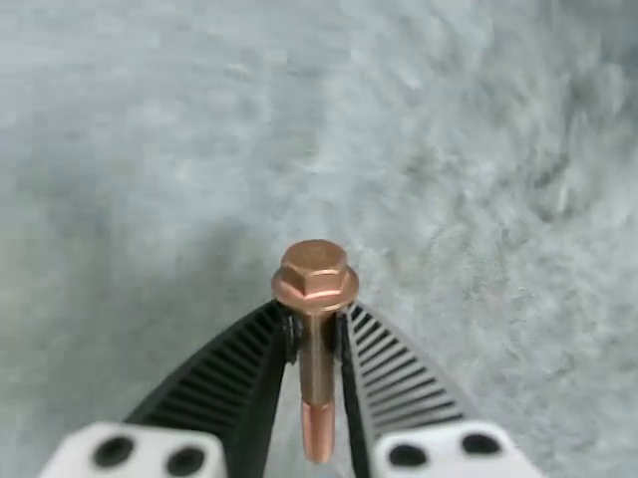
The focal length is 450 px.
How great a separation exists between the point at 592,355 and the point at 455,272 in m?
0.061

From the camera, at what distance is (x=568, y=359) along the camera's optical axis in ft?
0.555

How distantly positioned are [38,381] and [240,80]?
0.173 meters

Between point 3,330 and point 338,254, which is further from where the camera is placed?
point 3,330

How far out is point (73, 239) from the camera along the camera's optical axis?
180 mm

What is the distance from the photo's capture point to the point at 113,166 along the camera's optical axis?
0.544 ft

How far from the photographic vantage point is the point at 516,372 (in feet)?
0.571

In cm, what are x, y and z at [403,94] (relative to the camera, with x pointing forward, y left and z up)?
(14.3, -2.7, 4.6)

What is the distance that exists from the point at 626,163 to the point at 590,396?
91mm

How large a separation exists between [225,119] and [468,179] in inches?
3.32

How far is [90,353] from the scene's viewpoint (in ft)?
0.660

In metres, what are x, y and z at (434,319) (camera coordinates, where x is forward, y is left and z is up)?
(0.171, -0.044, -0.030)

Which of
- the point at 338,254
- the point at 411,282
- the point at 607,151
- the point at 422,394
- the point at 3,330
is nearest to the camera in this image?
the point at 422,394

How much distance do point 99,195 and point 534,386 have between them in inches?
7.21

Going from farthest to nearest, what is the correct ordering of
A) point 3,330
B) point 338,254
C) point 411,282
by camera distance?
point 3,330 → point 411,282 → point 338,254

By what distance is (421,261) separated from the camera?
6.42 inches

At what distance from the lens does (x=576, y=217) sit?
150 mm

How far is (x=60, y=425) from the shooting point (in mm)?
221

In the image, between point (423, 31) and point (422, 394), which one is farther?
point (423, 31)

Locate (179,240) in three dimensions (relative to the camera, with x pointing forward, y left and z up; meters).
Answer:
(0.174, 0.054, 0.000)

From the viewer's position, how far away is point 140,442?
7.3 centimetres

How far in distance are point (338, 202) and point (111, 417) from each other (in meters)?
0.154

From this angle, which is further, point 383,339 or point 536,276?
point 536,276
